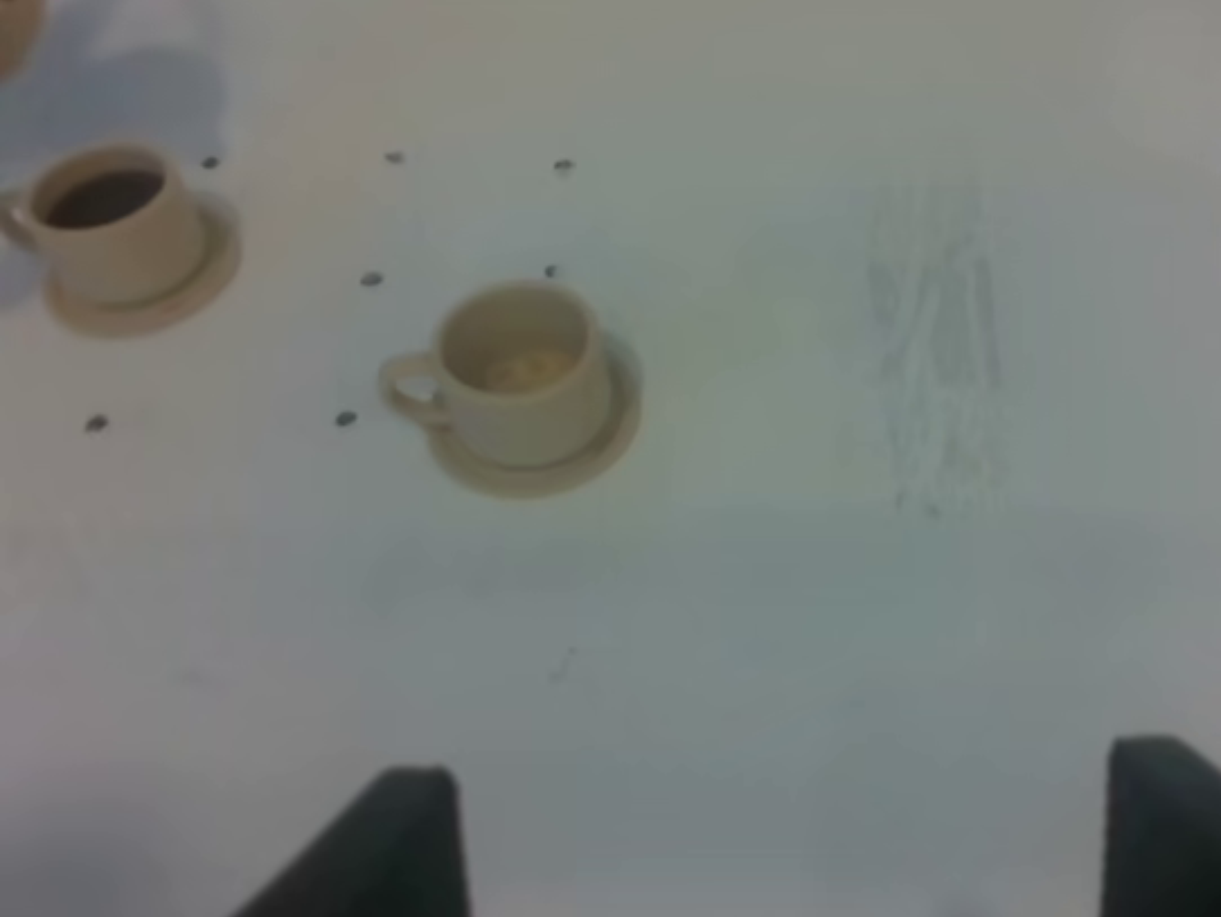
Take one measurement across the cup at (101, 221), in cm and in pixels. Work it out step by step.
Real size ≈ 6.3 cm
Endpoints: (65, 158), (147, 301)
Apparent size = √((147 - 65)² + (301 - 158)²) = 165 px
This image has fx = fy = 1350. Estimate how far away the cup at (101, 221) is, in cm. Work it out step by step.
Distance = focal length · real size / apparent size = 1350 · 6.3 / 165 = 51.5 cm
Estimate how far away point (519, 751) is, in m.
0.391
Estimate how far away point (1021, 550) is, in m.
0.425
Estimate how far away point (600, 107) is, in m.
0.591
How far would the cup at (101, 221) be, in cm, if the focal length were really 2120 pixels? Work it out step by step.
Distance = focal length · real size / apparent size = 2120 · 6.3 / 165 = 80.9 cm
